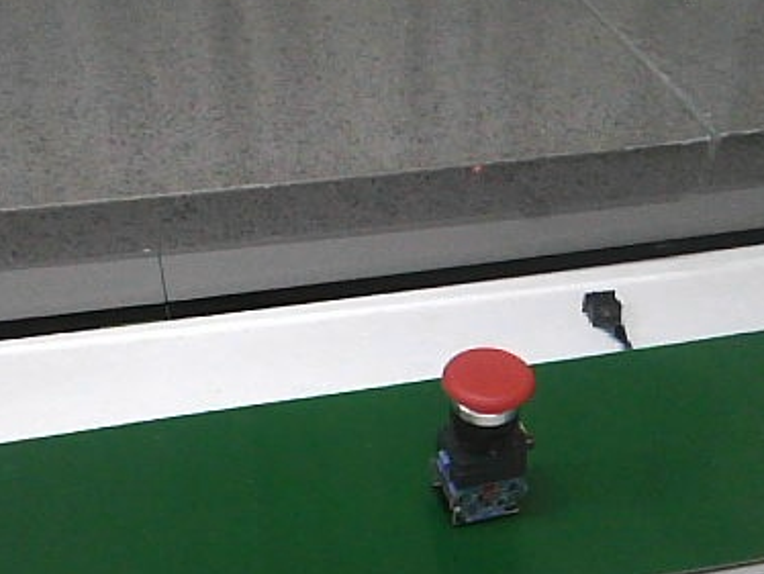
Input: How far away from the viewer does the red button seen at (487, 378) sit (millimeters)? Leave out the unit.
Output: 407
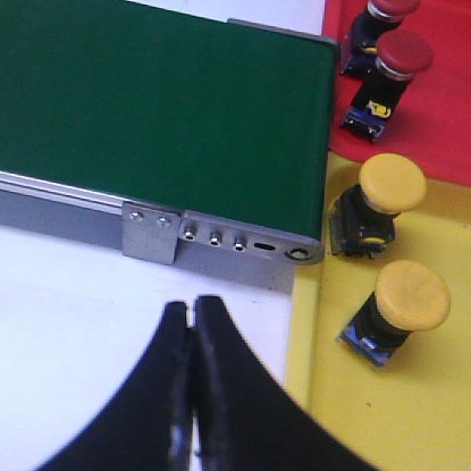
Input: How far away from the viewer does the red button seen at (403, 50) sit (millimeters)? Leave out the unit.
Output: 369
